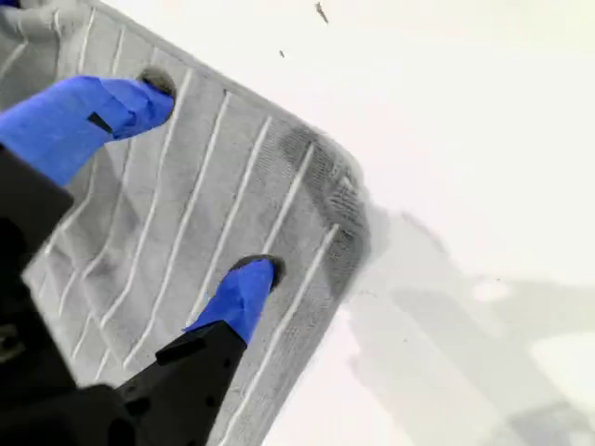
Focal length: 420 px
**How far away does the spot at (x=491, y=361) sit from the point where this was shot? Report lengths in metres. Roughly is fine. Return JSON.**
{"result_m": 0.15}

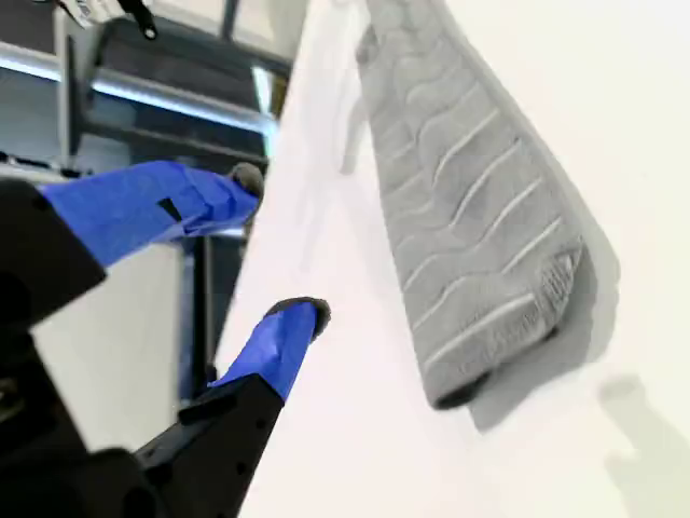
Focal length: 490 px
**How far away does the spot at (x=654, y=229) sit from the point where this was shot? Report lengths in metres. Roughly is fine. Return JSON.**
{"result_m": 0.17}

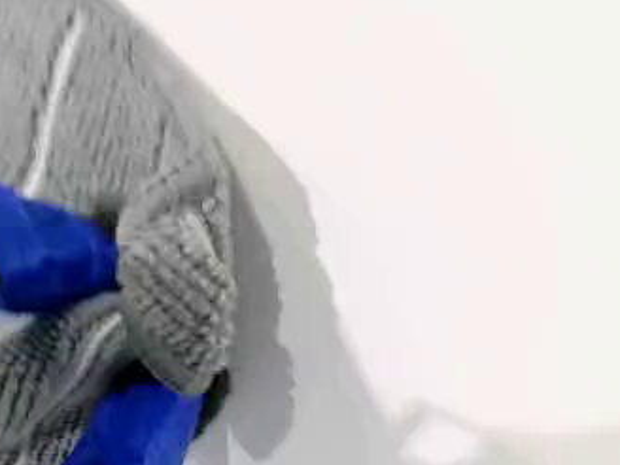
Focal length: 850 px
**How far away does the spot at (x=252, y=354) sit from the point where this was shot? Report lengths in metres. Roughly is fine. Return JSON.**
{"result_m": 0.14}

